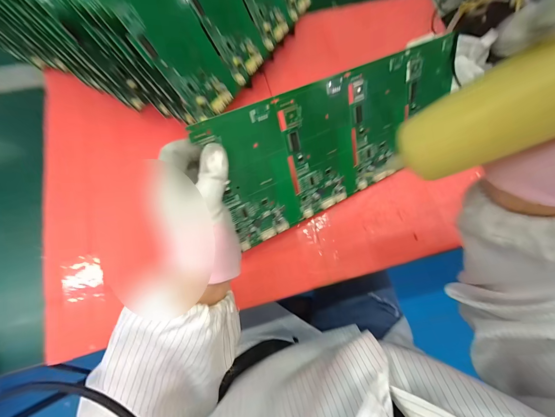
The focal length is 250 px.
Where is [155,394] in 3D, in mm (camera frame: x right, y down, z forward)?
(-99, 151, 203)

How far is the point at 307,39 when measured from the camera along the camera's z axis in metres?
0.42

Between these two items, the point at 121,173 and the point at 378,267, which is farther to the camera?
the point at 121,173

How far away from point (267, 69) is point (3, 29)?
1.168ft

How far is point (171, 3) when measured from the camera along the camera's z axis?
1.077 feet

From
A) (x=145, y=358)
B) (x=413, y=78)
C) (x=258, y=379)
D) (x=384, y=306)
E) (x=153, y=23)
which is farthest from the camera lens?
(x=384, y=306)

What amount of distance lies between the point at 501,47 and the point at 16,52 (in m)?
0.57

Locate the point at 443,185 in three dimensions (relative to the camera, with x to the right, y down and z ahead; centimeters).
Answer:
(22.3, -3.1, 33.7)

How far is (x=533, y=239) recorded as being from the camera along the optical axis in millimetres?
162

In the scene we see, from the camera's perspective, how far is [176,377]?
0.704 feet

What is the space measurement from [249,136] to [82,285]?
0.867 feet

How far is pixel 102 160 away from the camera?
1.142 feet

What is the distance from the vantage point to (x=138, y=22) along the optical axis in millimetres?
234

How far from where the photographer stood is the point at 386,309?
47.6cm

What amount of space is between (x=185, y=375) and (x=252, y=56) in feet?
1.24

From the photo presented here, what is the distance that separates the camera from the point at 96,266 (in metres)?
0.30

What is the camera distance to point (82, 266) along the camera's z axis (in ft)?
0.99

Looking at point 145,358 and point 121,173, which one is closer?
point 145,358

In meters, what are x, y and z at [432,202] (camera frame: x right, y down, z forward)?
(0.206, -0.008, 0.333)

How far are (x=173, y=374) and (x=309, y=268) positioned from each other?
177mm

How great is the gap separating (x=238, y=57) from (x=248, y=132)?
164 millimetres

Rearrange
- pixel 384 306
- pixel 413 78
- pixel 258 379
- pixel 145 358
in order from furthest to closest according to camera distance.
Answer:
pixel 384 306, pixel 413 78, pixel 258 379, pixel 145 358
